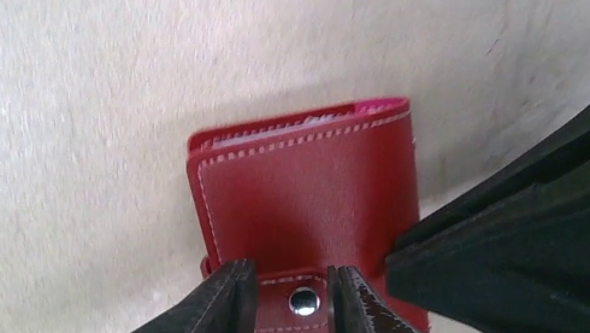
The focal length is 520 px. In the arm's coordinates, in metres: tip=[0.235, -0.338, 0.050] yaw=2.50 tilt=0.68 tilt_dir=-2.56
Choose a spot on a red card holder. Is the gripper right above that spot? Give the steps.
Red card holder: pixel (305, 175)
Going straight down, the gripper lands at: (280, 255)
Error right in the image ≈ 0.007 m
Error up in the image ≈ 0.025 m
Image right, in the arm's axes = (cos(yaw), sin(yaw)) = (cos(2.50), sin(2.50)) = (-0.801, 0.598)
Image up, in the arm's axes = (-sin(yaw), cos(yaw)) = (-0.598, -0.801)
Move = error right × image right + error up × image up = 0.007 × (-0.801, 0.598) + 0.025 × (-0.598, -0.801) = (-0.021, -0.016) m
New position = tip + move = (0.235, -0.338) + (-0.021, -0.016) = (0.214, -0.354) m
Distance to move = √((-0.021)² + (-0.016)²) = 0.026 m
Lined up (within 0.02 m)? 0.026 ≥ 0.02, so no
